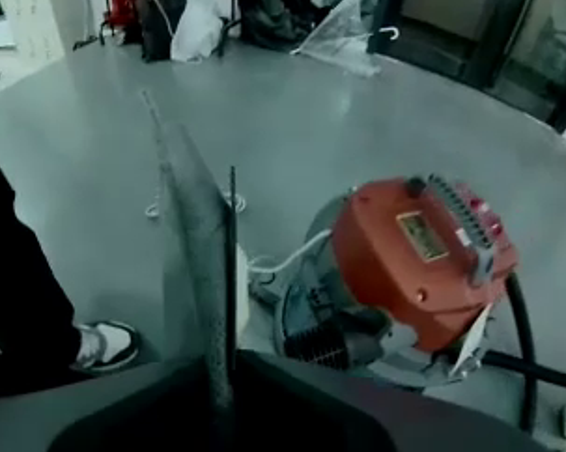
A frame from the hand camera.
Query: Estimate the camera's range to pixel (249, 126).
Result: 1.15m
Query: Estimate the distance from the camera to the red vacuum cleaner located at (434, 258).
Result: 0.30m
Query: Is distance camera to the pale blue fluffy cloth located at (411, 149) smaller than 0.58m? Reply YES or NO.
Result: I can't see the pale blue fluffy cloth here.
